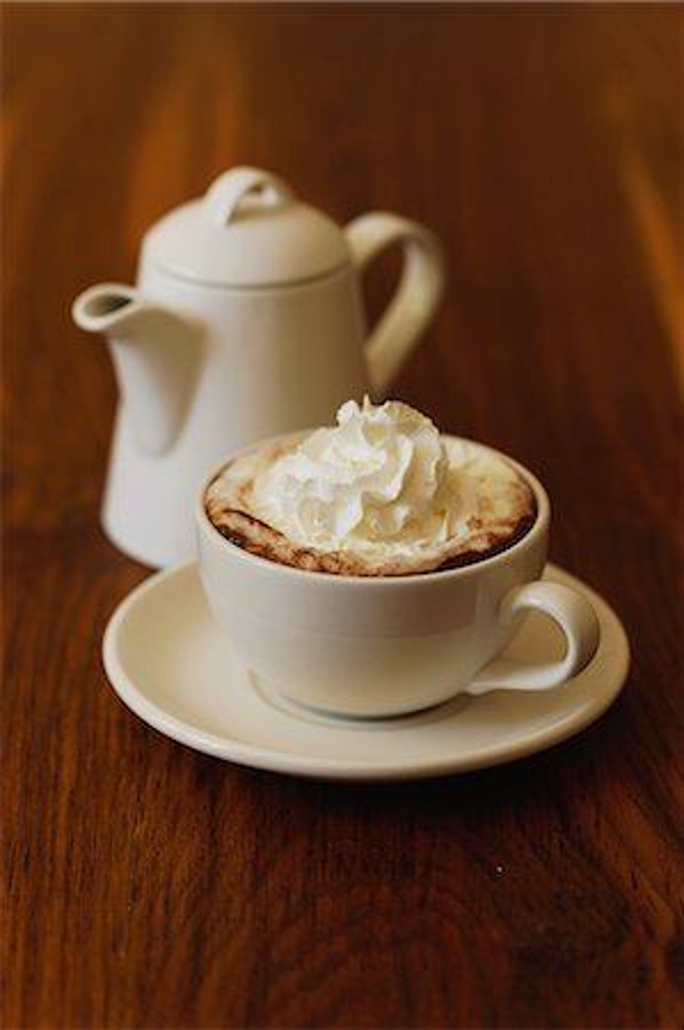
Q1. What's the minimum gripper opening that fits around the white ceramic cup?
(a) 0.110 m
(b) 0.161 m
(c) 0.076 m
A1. (a) 0.110 m

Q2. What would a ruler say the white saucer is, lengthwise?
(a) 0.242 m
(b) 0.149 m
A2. (b) 0.149 m

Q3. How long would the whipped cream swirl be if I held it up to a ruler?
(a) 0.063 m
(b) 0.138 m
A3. (a) 0.063 m

